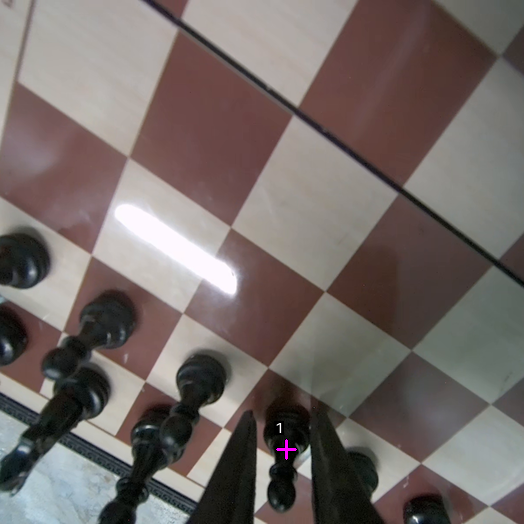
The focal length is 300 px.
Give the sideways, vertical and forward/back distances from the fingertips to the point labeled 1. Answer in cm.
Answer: right by 0.2 cm, down by 0.3 cm, back by 0.5 cm
